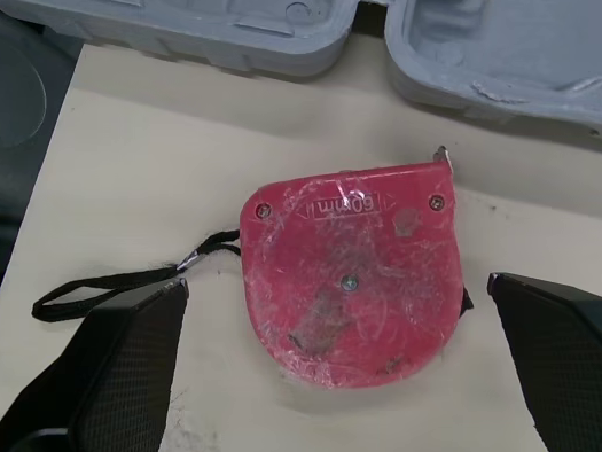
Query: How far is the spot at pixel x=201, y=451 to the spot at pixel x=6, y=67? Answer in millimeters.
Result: approximately 210 mm
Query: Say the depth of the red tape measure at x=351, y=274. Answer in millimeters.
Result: approximately 117 mm
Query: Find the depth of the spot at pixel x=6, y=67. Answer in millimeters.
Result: approximately 224 mm
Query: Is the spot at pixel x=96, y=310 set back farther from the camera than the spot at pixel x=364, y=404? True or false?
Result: false
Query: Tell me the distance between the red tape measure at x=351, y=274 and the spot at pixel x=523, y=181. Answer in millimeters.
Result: approximately 60 mm
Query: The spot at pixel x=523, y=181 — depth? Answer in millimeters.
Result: approximately 133 mm
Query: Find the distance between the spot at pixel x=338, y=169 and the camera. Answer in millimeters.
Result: approximately 137 mm
